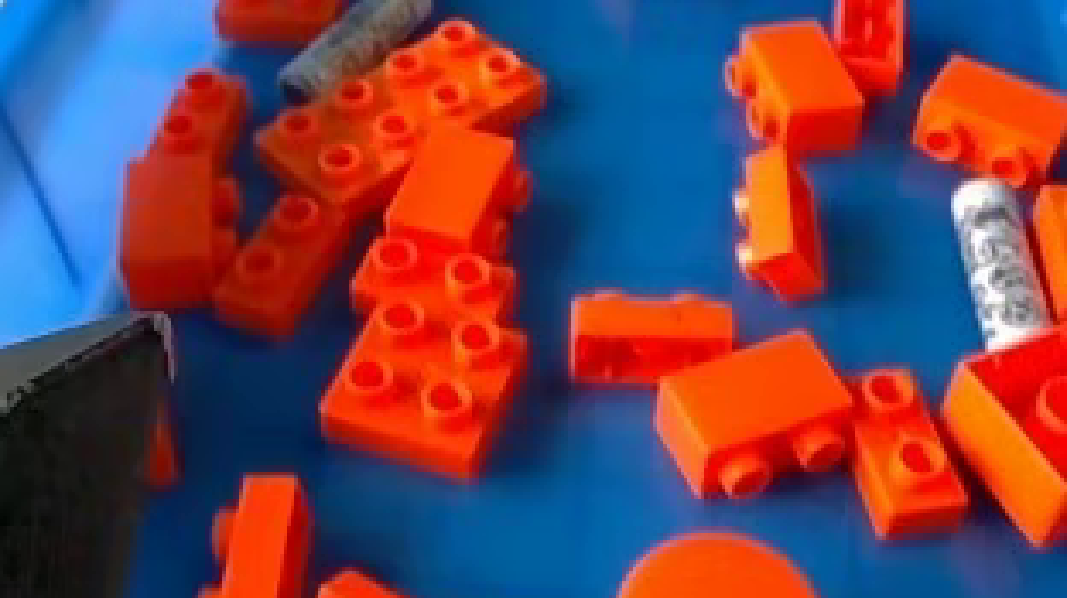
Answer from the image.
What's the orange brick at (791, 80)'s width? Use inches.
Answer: Something like 0.9 inches.
